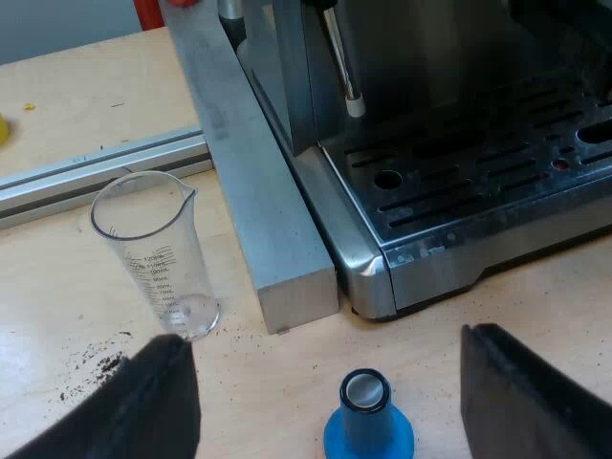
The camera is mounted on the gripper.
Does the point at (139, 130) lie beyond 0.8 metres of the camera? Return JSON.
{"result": false}
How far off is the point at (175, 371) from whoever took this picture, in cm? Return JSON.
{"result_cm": 10.2}
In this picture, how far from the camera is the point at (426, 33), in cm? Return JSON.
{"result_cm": 39.9}
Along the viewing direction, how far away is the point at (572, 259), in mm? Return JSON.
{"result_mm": 410}
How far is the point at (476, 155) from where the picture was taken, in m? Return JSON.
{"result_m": 0.407}
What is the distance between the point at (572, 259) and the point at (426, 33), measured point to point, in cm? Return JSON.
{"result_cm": 18.7}
